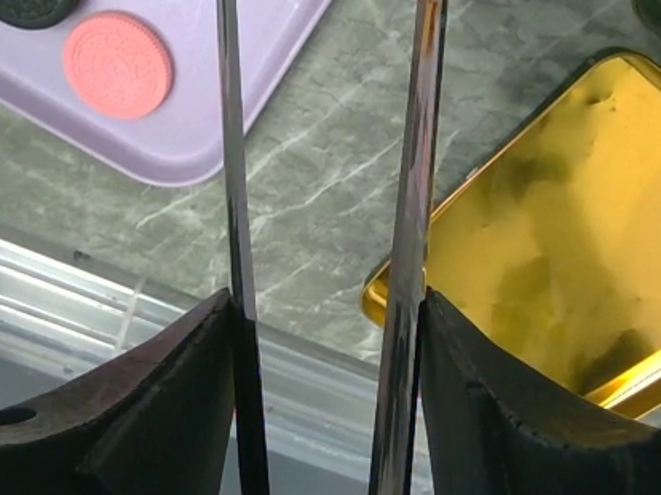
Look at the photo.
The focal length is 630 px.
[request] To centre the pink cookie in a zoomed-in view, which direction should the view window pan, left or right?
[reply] left
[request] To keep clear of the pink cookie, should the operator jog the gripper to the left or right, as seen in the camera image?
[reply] right
